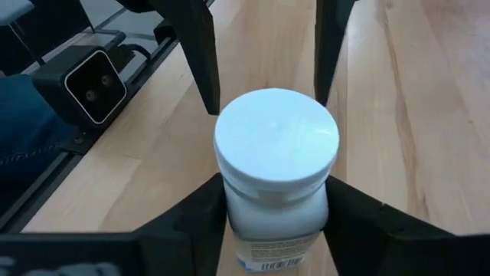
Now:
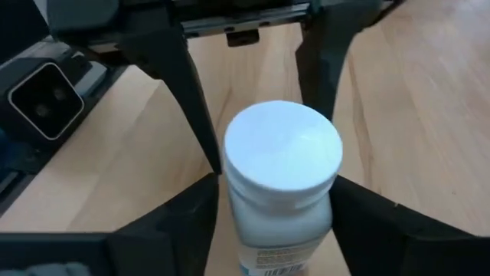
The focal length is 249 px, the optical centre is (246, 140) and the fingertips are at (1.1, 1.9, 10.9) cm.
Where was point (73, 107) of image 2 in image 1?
[117, 94]
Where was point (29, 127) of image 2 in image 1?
[80, 111]
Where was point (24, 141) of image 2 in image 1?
[75, 124]
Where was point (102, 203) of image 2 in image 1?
[141, 188]
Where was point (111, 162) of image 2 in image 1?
[150, 149]
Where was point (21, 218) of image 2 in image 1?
[69, 200]
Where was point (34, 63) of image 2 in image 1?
[86, 50]
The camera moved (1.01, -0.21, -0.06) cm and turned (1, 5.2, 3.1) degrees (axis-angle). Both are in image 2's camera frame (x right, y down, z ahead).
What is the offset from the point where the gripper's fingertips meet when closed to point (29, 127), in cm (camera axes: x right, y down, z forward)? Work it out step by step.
Same point in image 1: (80, 111)
Lens distortion: small
Without the rotation = (80, 111) rotated by (-1, -5.2, -3.1) degrees = (44, 124)
Shift in x = 44 - 29 = 15 px
Pixels from centre = 44 - 246 = -202 px
Depth = (focal length * move right - pixels from centre * move ahead) / shift = (249 * 1.01 - (-202) * (-0.06)) / 15 = (251.49 - 12.12) / 15 = 239.37 / 15 = 16.0 cm
Right of the camera = (x - centre x) * depth / focal length = (29 - 246) * 16.0 / 249 = -13.9 cm
Down from the camera = (y - centre y) * depth / focal length = (127 - 140) * 16.0 / 249 = -0.8 cm
From the fingertips = (right, down, depth) - fingertips = (-13.9, -0.8, 16.0) - (1.1, 1.9, 10.9) = (-15.0, -2.7, 5.1) cm
Between the fingers? no
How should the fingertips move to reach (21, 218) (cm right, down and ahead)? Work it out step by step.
Same point in image 1: (69, 200)
Lens distortion: small
Without the rotation = (69, 200) rotated by (-1, -5.2, -3.1) degrees = (36, 220)
Shift in x = 36 - 21 = 15 px
Pixels from centre = 36 - 246 = -210 px
Depth = (focal length * move right - pixels from centre * move ahead) / shift = (249 * 1.01 - (-210) * (-0.06)) / 15 = (251.49 - 12.6) / 15 = 238.89 / 15 = 15.9 cm
Right of the camera ≈ -14.5 cm
Down from the camera ≈ 5.1 cm
From the fingertips = (right, down, depth) - fingertips = (-14.5, 5.1, 15.9) - (1.1, 1.9, 10.9) = (-15.6, 3.2, 5.0) cm
Between the fingers? no
